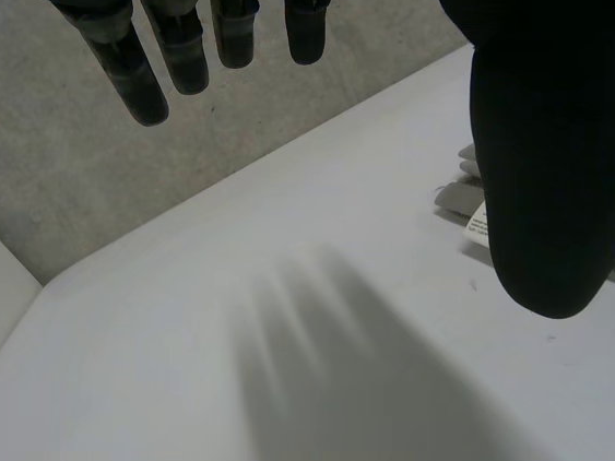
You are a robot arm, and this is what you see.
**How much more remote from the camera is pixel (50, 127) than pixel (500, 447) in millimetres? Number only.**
459

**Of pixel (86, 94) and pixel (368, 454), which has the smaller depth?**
pixel (368, 454)

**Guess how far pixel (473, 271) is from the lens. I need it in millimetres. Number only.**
227

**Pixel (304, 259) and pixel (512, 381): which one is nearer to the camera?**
pixel (512, 381)

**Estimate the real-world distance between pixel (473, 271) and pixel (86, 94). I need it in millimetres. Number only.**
586

